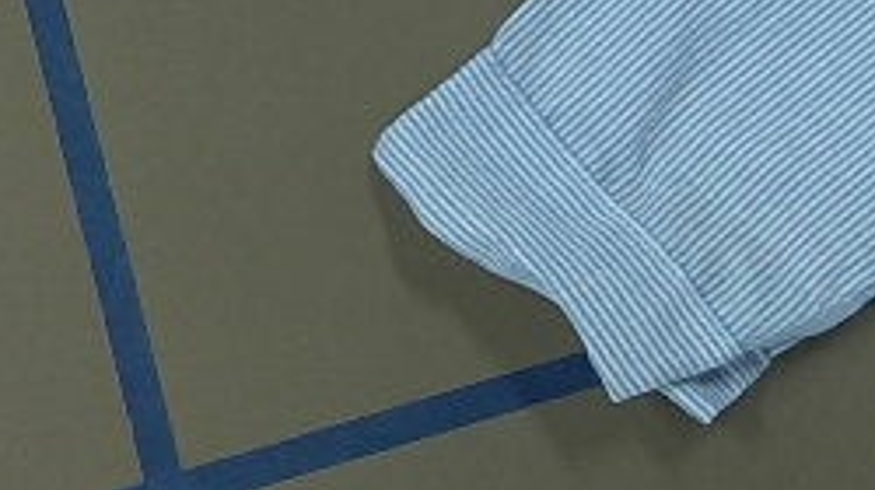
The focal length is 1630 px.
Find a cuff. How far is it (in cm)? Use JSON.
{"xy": [474, 159], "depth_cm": 43.7}
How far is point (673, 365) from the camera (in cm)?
41.9
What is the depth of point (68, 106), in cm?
44.0
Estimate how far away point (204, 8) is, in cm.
44.6
